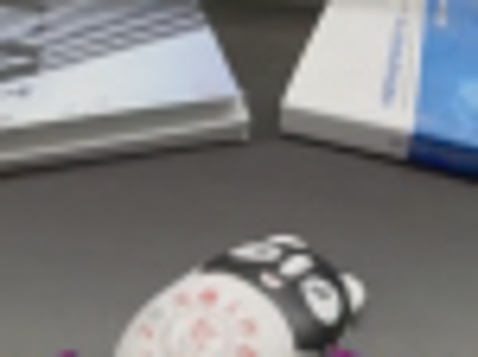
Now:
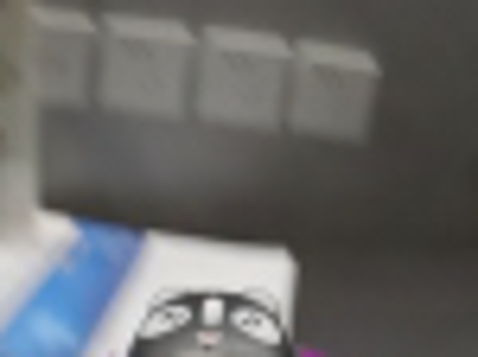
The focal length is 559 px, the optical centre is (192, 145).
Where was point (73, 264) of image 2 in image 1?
[457, 28]
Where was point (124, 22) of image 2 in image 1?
out of view
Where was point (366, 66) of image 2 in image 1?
out of view
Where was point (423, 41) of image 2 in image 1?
out of view
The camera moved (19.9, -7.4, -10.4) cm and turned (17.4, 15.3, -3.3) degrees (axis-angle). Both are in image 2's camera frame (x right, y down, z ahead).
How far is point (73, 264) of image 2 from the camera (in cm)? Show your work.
Match in image 1: (457, 28)
Lens distortion: too large to triangulate
Estimated depth ≈ 51.4 cm
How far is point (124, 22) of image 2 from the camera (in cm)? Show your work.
Match in image 1: out of view, so can't triangulate
Estimated depth ≈ 56.4 cm
